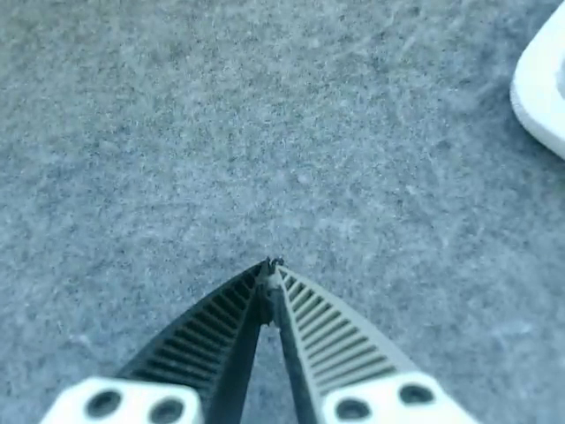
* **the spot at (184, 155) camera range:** 16.6 cm.
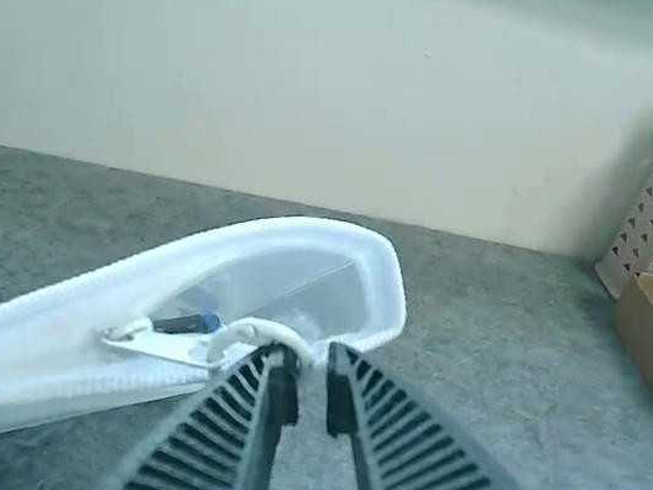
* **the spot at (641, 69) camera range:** 51.4 cm.
